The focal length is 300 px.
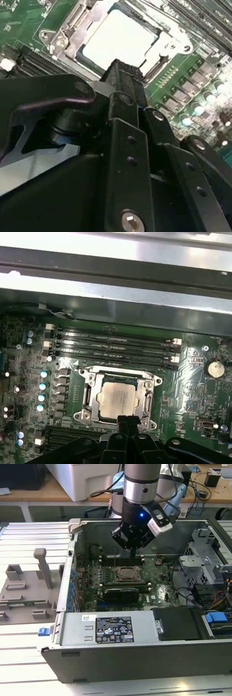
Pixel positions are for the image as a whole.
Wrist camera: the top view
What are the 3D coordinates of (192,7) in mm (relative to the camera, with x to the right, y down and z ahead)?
(56, -79, 211)

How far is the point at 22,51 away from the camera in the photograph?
0.214 m

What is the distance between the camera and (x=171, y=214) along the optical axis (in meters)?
0.084

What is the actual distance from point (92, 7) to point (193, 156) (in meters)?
0.139

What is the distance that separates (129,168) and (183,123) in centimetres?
18.8

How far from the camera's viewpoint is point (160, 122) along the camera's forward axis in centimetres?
12.6

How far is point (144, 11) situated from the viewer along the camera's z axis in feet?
0.688

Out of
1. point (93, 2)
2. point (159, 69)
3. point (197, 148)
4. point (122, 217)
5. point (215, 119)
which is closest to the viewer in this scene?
point (122, 217)

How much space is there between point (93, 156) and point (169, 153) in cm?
2.8

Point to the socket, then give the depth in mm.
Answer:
(71,22), 207 mm

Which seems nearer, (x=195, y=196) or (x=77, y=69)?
(x=195, y=196)

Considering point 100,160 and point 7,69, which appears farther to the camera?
point 7,69

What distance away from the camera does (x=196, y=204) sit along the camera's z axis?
0.268 ft

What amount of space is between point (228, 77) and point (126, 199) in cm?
20.6

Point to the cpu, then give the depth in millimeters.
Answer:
[123,40], 216 millimeters

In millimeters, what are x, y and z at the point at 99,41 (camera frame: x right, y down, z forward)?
(-12, -56, 215)

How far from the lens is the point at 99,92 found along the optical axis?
132mm

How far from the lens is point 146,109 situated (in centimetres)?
13.2

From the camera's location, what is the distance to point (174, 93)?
24.8 centimetres
